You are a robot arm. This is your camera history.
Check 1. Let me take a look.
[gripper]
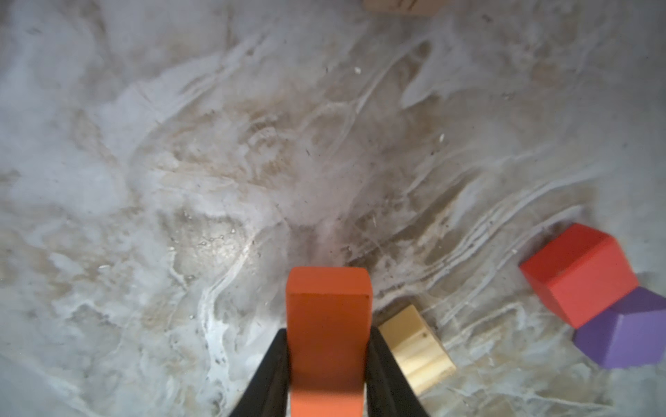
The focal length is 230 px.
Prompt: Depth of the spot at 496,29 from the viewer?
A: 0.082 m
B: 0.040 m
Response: A

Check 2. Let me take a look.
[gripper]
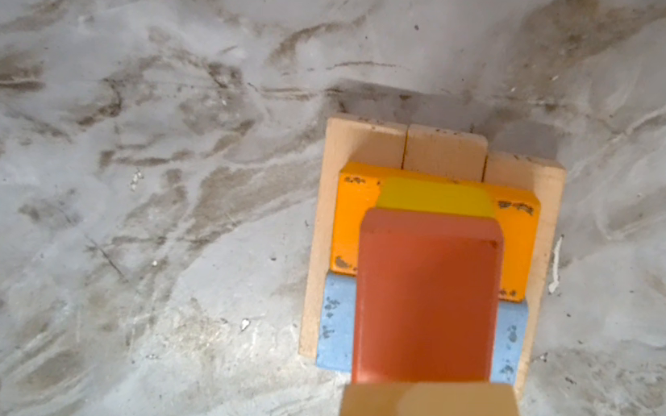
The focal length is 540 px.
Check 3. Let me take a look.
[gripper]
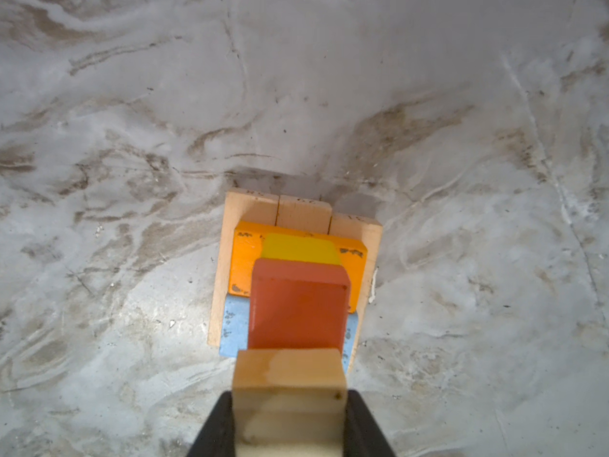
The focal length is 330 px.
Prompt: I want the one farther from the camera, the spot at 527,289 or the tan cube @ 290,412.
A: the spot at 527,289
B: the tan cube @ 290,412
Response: A

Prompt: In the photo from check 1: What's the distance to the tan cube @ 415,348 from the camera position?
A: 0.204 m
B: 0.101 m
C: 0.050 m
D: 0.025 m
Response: B

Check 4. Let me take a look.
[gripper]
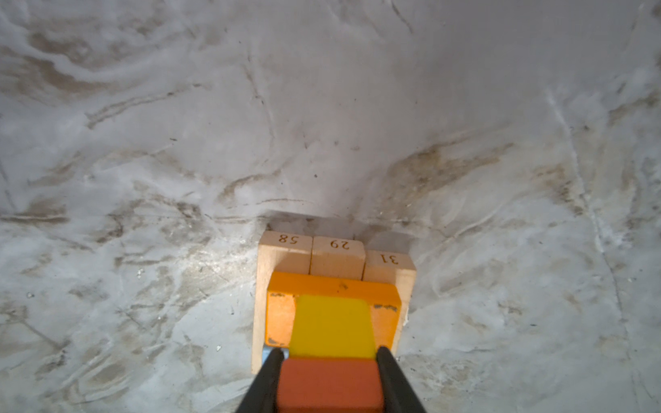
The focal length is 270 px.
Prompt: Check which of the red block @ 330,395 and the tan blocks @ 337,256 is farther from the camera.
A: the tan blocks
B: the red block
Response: A

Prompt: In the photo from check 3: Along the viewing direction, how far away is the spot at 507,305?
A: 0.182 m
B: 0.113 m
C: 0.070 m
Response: A

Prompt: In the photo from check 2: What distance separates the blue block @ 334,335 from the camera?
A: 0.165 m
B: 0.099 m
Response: A

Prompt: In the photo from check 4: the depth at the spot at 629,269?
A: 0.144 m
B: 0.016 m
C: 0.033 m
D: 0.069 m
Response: A

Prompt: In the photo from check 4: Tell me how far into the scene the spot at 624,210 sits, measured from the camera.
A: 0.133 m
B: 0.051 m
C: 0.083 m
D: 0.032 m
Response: A

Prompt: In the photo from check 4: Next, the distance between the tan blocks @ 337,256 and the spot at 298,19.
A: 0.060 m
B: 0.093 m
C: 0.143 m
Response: B

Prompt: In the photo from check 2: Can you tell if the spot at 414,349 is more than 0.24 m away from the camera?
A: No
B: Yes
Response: A

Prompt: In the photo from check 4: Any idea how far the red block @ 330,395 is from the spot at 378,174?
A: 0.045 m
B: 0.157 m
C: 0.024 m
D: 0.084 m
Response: D

